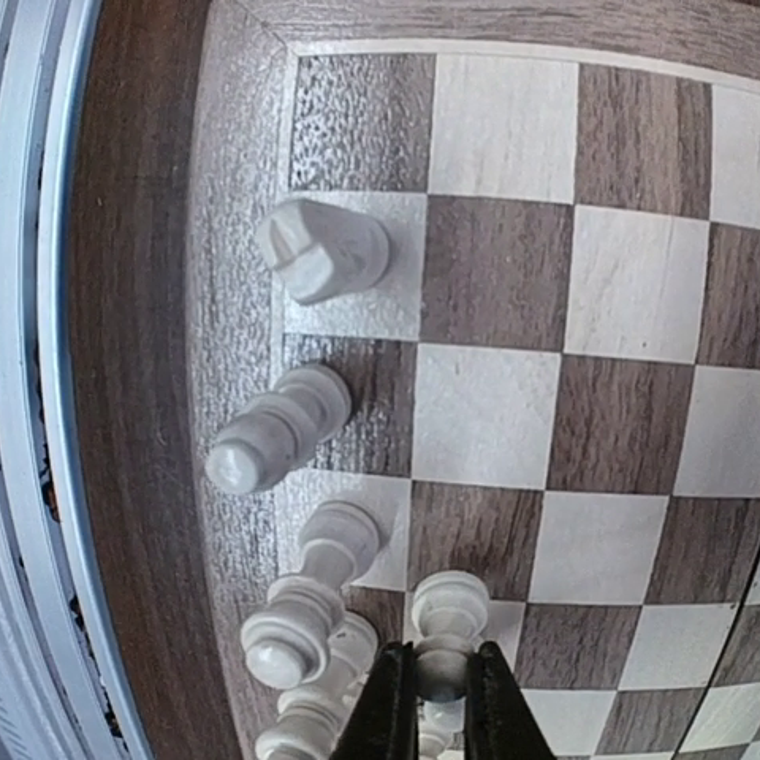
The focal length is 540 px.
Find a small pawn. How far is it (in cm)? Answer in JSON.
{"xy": [273, 436], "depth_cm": 8.1}
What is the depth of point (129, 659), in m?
0.174
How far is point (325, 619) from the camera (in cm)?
8.6
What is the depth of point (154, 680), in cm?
17.5
